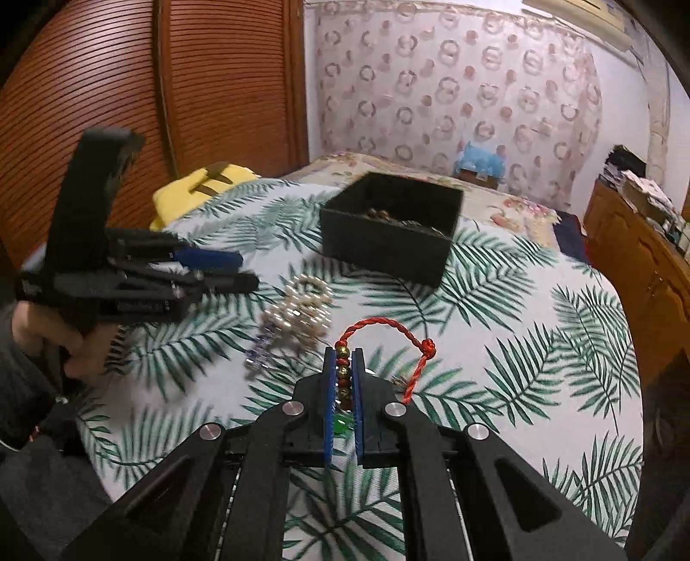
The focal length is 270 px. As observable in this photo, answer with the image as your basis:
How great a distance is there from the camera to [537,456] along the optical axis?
0.387 feet

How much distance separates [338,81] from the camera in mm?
1707

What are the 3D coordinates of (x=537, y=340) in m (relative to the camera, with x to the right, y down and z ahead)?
(0.173, 0.044, 0.188)

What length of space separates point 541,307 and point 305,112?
2.39m

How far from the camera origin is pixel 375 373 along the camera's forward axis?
18.1 centimetres

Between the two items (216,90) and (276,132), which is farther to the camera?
(276,132)

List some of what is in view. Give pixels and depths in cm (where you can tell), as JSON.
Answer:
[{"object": "purple hairpin", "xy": [264, 345], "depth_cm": 20.0}, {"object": "red cord bracelet", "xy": [378, 323]}]

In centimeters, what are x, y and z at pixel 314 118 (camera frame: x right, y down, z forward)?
(-26.1, -153.7, 200.5)

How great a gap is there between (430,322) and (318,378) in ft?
0.46

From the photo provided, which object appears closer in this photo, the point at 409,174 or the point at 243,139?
the point at 243,139

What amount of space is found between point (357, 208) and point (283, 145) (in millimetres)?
1175

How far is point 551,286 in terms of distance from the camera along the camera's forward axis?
0.24 m

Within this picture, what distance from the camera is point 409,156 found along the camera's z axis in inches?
75.63

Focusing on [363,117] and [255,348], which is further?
[363,117]

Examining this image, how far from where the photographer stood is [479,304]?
22.4cm

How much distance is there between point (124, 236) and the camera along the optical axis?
0.15 m

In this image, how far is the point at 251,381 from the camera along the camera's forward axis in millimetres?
177

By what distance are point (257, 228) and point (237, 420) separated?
0.826 ft
